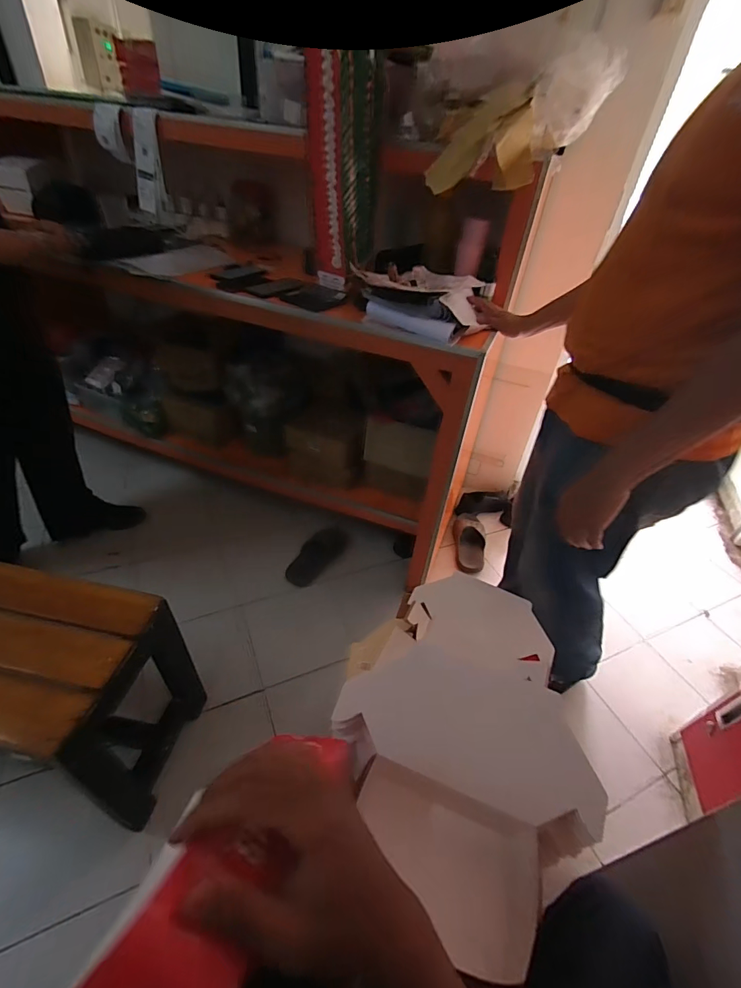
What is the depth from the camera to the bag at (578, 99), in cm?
88.2
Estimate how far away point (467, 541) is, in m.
1.60
